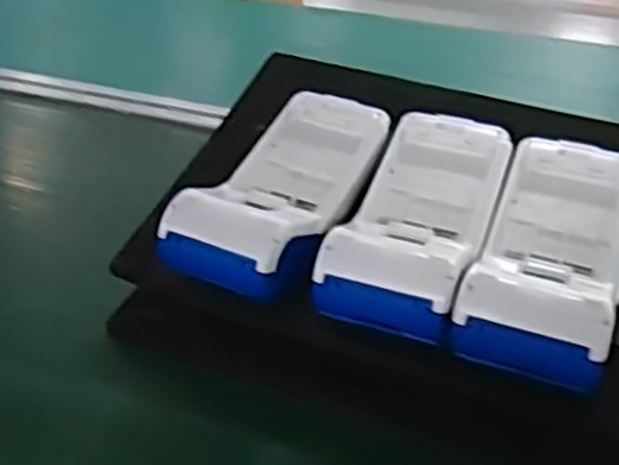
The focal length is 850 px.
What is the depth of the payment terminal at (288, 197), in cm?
55.8
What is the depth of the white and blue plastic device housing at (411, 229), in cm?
52.9
